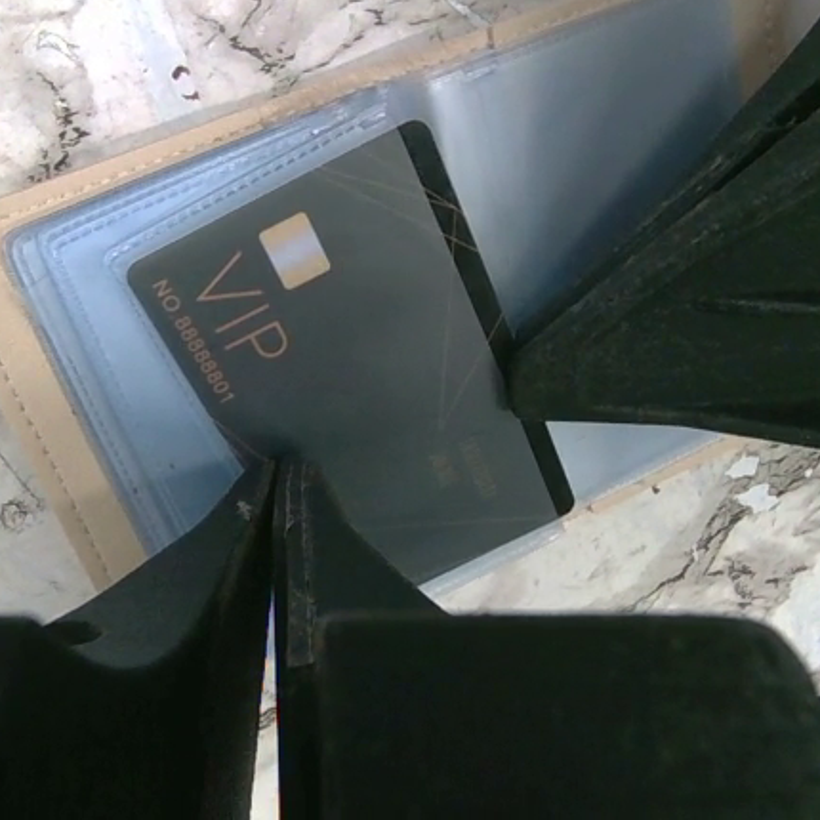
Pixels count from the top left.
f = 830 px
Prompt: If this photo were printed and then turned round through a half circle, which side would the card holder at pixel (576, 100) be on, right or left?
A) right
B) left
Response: B

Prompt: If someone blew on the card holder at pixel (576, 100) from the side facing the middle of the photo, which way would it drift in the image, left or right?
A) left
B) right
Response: B

